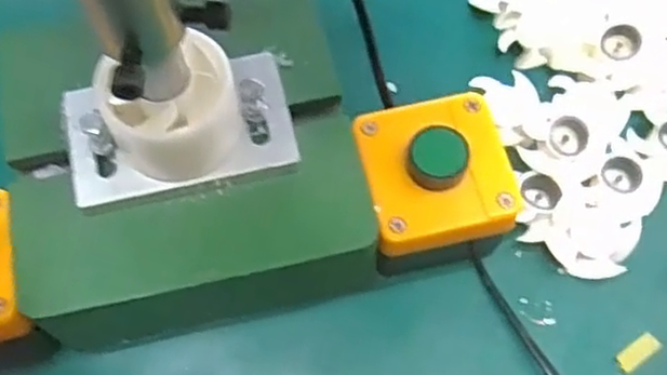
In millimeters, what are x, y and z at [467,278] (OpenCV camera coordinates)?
(70, 47, 384)

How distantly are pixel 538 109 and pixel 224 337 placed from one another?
20.8cm

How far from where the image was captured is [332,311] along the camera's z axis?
37.0 cm

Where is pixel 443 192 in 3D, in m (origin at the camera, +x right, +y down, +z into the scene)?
(0.051, 0.003, 0.343)

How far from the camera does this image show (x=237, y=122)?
13.22 inches

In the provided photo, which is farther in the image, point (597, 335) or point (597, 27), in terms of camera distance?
point (597, 27)

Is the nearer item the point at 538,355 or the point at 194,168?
the point at 194,168

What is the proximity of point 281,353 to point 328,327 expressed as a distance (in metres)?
0.026

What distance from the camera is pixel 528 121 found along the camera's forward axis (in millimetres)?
403

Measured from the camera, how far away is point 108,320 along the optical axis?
365 mm

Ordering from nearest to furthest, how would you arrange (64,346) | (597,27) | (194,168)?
(194,168) < (64,346) < (597,27)

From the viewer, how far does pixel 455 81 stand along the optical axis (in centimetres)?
43.1

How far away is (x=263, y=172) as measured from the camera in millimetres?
339

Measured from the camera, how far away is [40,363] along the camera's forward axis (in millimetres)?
360

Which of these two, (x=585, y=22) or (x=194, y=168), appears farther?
(x=585, y=22)

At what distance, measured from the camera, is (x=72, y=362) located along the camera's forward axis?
363 millimetres

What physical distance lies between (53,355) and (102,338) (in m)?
0.025

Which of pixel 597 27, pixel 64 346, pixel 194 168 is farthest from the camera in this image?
pixel 597 27

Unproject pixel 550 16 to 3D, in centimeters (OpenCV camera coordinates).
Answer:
(12.4, -9.7, 42.9)

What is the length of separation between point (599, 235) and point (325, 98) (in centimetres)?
15.4

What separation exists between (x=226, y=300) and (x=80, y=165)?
96 mm

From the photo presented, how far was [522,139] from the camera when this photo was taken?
399mm

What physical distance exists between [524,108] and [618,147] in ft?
0.180
